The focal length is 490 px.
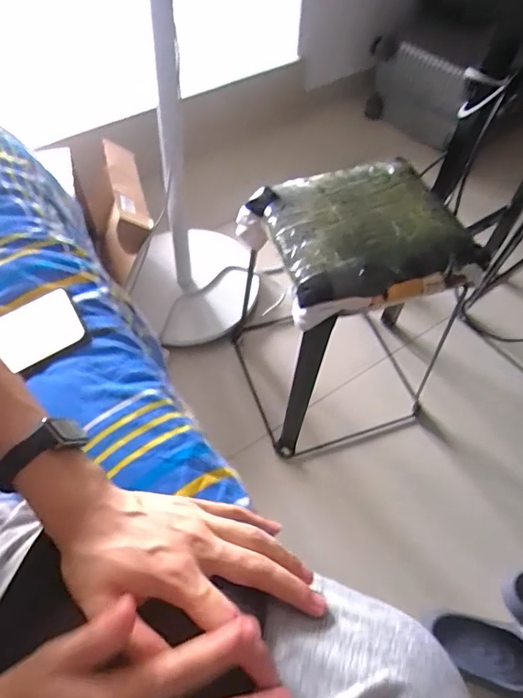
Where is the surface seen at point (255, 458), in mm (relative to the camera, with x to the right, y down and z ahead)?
(-14, 228, 1028)

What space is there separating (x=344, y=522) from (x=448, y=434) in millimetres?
294

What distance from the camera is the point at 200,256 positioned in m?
1.28

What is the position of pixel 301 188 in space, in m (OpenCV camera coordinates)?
(0.064, -0.258, 0.790)

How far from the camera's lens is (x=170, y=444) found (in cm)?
48.5

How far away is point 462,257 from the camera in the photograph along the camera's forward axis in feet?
2.38

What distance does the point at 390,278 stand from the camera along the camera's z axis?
0.67m

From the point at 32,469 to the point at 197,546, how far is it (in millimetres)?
123

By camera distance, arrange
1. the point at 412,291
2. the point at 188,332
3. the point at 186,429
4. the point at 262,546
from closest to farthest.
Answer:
the point at 262,546 < the point at 186,429 < the point at 412,291 < the point at 188,332

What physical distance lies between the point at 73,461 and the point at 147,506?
0.06 m

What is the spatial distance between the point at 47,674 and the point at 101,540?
0.07 m

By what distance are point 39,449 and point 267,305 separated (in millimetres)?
888

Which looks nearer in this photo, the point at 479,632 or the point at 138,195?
the point at 479,632

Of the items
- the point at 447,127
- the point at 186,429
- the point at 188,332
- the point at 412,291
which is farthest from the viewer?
the point at 447,127

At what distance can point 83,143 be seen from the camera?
1207 millimetres

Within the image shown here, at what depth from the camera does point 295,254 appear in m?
0.71

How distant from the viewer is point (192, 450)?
19.32 inches

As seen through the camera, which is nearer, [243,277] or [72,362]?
[72,362]

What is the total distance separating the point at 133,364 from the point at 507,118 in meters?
0.74

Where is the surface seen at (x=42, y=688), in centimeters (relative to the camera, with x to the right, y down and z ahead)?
(-11.8, 18.2, 26.4)

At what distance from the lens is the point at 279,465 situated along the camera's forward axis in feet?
3.35

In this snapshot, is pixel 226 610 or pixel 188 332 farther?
pixel 188 332

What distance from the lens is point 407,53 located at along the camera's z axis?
4.496ft
